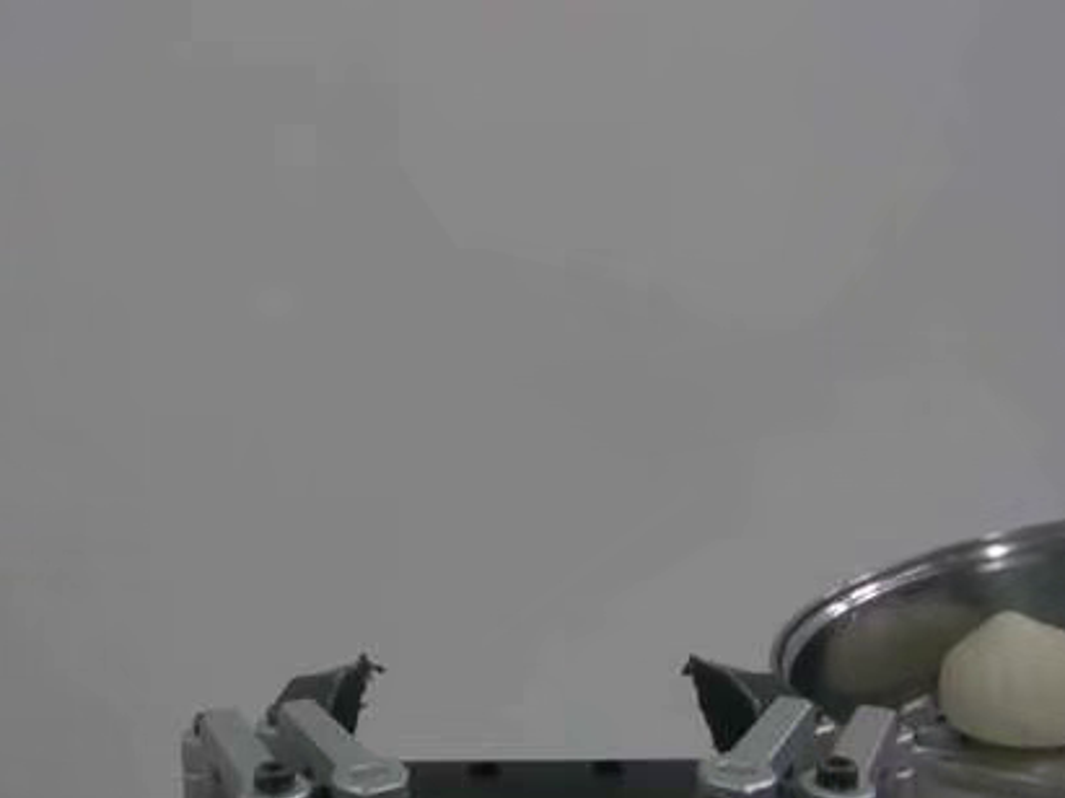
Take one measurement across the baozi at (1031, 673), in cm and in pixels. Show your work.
True span ~ 6.1 cm
Edges: (1031, 617), (1031, 750)
Apparent span = 750 - 617 = 133 px
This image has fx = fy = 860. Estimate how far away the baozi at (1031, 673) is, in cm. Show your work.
Depth = focal length * true span / apparent span = 860 * 6.1 / 133 = 39.4 cm
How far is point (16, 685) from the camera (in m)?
0.65
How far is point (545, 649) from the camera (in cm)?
65.0
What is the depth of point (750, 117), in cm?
59.1
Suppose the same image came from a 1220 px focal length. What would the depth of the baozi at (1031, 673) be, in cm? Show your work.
Depth = focal length * true span / apparent span = 1220 * 6.1 / 133 = 56.0 cm
